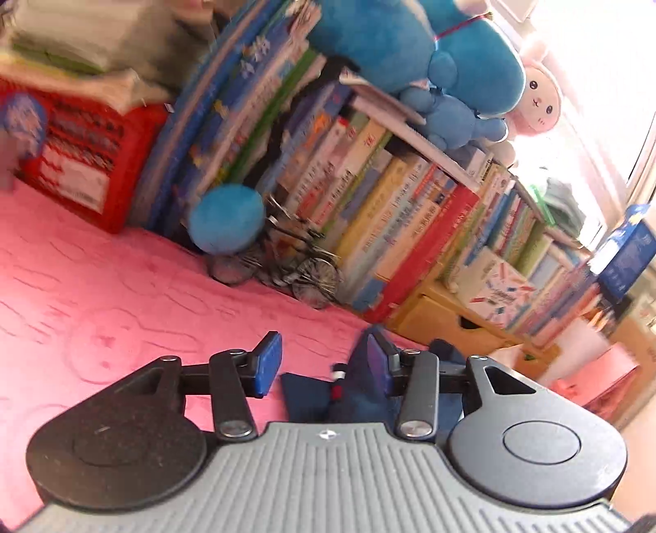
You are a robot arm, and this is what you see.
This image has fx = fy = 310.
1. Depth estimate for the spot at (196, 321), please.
24.5cm
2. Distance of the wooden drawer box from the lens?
43.7cm
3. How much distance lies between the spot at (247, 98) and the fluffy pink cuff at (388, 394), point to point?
fluffy pink cuff not visible
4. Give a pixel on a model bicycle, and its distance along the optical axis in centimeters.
(295, 270), 35.9cm
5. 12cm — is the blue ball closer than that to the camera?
no
